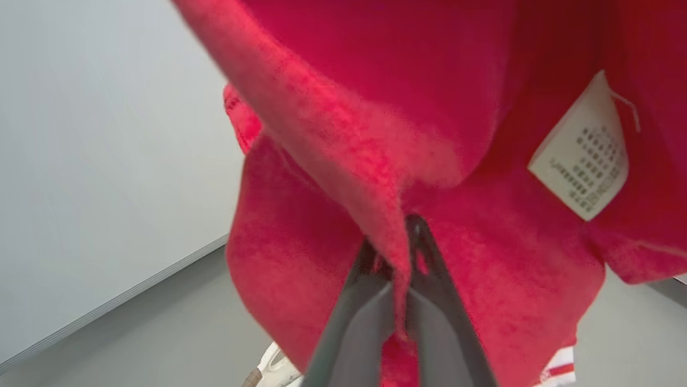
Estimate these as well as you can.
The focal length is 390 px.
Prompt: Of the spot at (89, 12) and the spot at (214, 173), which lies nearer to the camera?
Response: the spot at (89, 12)

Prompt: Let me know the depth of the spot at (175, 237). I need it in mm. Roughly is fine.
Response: about 586 mm

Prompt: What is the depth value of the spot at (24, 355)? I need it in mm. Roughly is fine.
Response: about 521 mm

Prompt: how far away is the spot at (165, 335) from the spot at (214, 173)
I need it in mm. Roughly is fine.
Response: about 255 mm

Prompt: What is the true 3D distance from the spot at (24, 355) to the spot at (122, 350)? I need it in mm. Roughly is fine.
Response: about 111 mm

